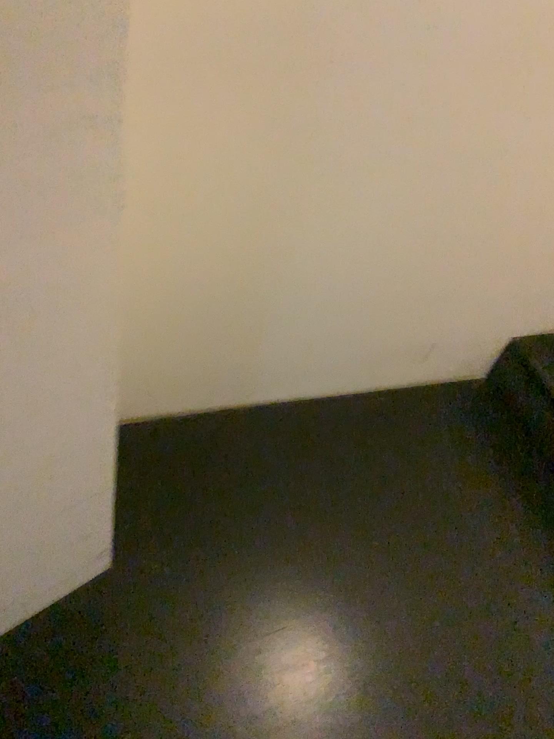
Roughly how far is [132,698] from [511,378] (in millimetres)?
1350

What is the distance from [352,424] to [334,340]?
0.88 ft

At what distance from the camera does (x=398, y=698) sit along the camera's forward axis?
1.23m

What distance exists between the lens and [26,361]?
28.5 inches

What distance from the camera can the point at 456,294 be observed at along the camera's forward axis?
5.13ft

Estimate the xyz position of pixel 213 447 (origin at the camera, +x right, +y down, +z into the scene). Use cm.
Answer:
(-16, 22, 155)

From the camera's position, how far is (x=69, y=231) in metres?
0.64

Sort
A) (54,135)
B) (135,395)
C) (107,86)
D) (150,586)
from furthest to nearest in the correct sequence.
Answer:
(135,395) → (150,586) → (107,86) → (54,135)

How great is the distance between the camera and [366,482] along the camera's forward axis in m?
1.57

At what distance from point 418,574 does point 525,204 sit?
34.7 inches

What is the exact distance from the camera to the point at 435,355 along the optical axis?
1754 millimetres

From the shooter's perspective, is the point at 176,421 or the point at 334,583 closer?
the point at 334,583

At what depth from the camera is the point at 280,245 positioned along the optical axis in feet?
4.17

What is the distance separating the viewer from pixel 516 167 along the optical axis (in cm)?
130

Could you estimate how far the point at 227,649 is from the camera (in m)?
1.22

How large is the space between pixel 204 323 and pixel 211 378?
20 centimetres

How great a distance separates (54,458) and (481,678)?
1.00m

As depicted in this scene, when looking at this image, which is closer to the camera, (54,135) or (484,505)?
(54,135)

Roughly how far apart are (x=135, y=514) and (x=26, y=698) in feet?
1.32

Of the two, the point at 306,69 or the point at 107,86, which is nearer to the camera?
the point at 107,86

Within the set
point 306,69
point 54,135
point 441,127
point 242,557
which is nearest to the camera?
point 54,135

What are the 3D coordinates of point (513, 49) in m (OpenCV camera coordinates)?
(0.42, -0.55, 1.09)

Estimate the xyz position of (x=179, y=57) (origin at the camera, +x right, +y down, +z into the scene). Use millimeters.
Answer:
(-146, -456, 919)
